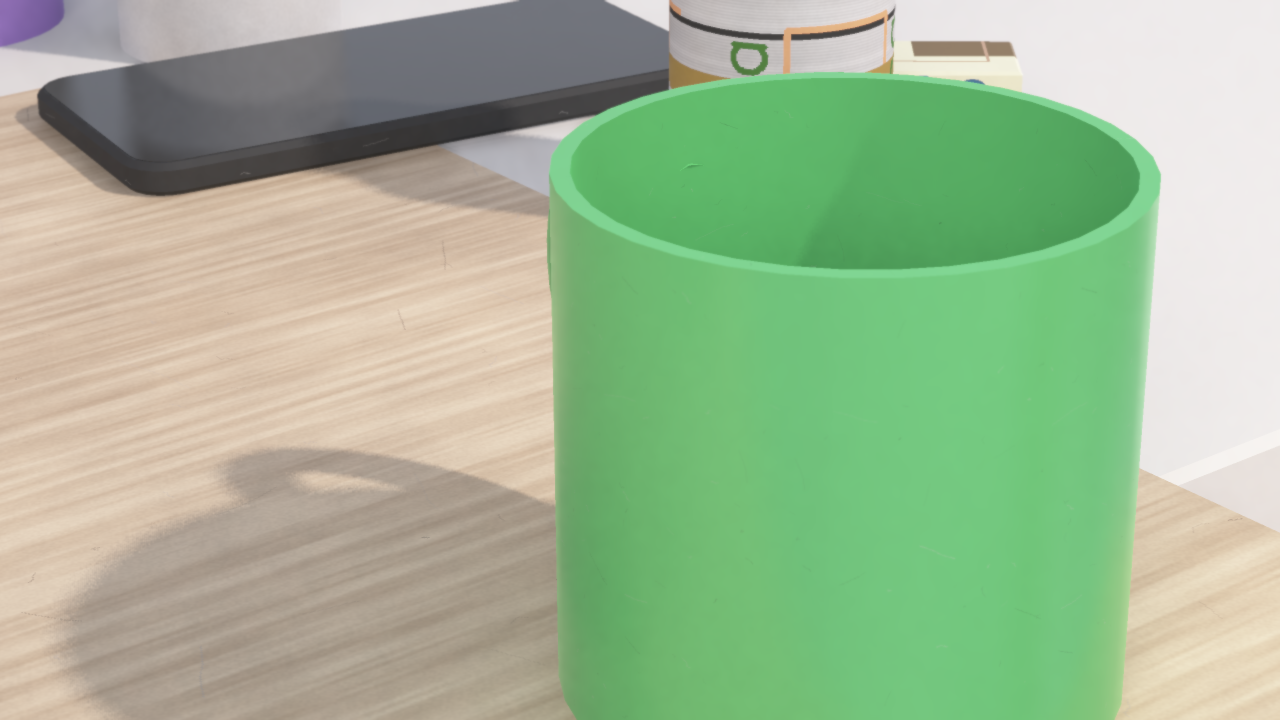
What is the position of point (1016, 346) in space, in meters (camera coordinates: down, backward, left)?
(-0.002, -0.371, -0.051)

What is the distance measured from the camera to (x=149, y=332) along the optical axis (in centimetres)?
56.1

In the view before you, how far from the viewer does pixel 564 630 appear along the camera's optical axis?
16.59 inches

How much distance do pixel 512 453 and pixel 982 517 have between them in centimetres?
14.7

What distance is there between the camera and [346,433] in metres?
0.516

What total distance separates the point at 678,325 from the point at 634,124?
0.063m

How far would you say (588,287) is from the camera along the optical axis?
387mm

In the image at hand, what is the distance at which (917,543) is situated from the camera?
0.379 metres

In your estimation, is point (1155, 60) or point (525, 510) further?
point (1155, 60)

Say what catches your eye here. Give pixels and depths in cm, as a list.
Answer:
- phone [356,92]: 67.7 cm

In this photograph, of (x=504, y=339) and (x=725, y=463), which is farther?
(x=504, y=339)

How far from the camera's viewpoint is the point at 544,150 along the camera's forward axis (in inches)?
26.12

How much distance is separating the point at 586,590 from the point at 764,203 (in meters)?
0.077

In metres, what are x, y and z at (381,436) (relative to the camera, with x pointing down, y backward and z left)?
(0.014, -0.515, 0.048)

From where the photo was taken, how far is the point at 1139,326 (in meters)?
0.392

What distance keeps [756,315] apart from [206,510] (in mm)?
155

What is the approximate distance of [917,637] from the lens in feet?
1.262
